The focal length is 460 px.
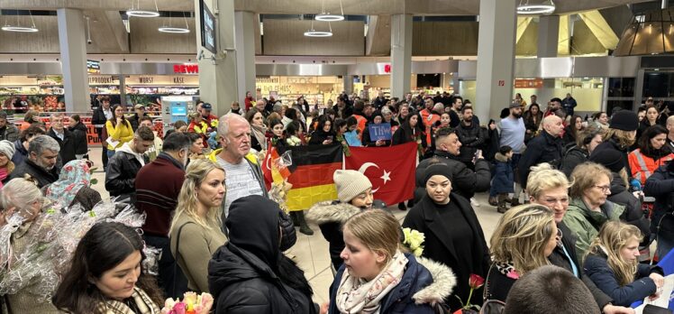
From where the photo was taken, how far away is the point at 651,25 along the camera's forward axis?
6844mm

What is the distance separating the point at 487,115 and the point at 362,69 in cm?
1368

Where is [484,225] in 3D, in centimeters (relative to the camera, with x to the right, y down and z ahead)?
(229, 106, 722)

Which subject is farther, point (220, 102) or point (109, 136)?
point (220, 102)

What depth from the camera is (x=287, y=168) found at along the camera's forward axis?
6.95 metres

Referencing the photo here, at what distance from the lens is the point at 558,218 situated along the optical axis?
9.47ft

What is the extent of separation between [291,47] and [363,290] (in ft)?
73.5

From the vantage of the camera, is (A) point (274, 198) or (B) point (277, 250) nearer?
(B) point (277, 250)

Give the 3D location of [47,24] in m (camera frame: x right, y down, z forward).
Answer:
(-13.07, -5.96, 20.98)

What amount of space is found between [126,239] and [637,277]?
3066 mm

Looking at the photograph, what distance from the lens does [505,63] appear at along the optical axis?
11109 millimetres

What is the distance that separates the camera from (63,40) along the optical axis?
16891 mm

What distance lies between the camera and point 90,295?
1925 mm

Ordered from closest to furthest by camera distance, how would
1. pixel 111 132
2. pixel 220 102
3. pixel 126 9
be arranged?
pixel 111 132, pixel 220 102, pixel 126 9

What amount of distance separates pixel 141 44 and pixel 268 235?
23.0 metres

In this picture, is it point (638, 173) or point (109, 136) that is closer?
point (638, 173)

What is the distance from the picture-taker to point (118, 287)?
1.96m

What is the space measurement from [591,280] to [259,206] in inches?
77.6

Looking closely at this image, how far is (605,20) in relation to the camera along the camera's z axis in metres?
19.3

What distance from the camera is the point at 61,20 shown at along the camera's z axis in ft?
55.2

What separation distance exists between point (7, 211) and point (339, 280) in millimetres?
2104

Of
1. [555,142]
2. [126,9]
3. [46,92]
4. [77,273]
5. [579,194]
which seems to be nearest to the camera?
[77,273]

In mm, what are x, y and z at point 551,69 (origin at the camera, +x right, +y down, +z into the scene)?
(8248, -3372, 17844)
